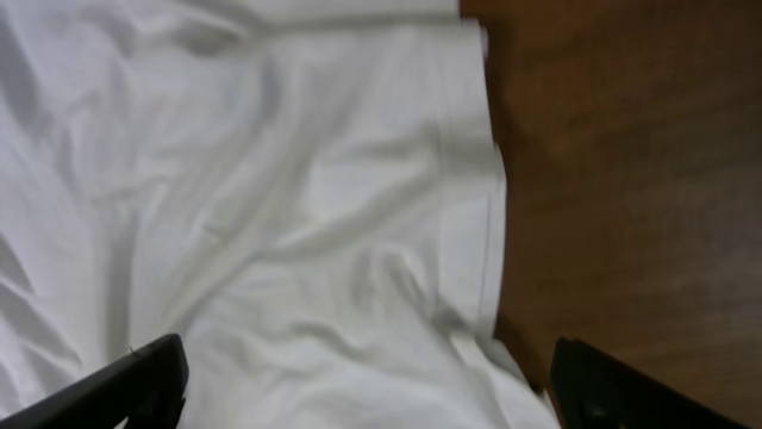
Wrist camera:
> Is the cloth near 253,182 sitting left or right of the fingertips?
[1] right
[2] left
2
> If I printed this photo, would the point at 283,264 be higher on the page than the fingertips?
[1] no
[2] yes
2
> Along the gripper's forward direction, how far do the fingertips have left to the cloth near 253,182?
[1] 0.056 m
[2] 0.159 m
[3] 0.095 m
2
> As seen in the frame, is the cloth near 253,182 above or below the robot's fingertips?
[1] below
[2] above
2
